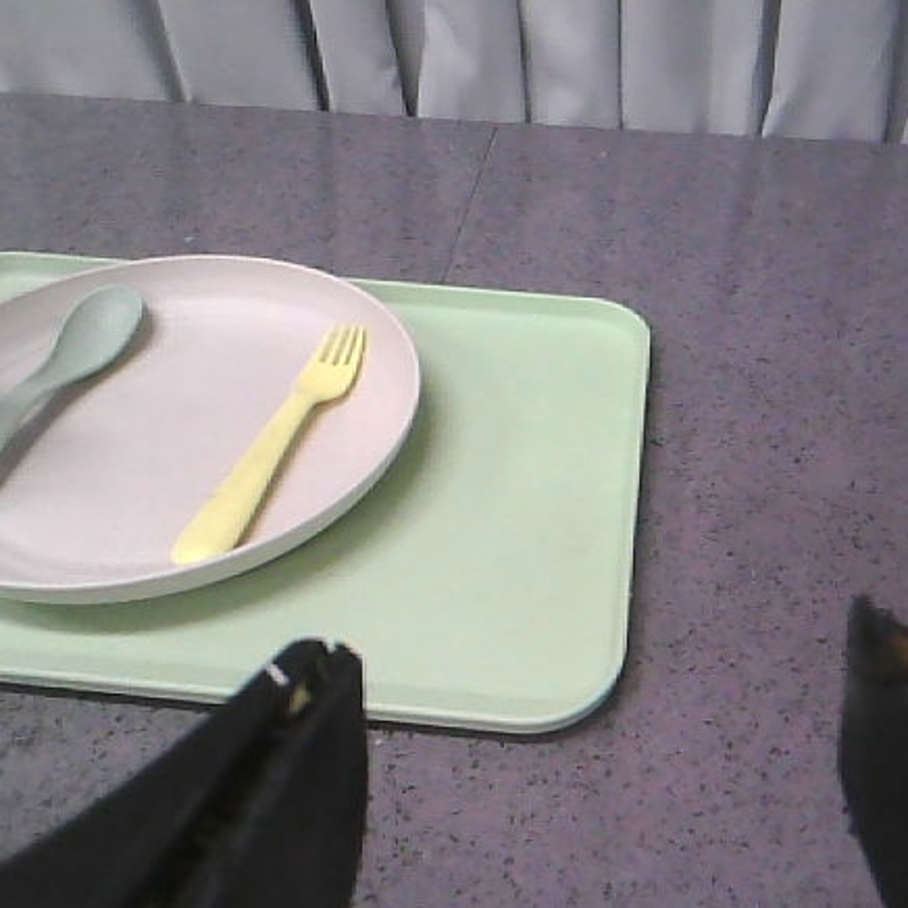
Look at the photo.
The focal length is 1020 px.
The gap from the gripper tips to the fork is around 397 millimeters.
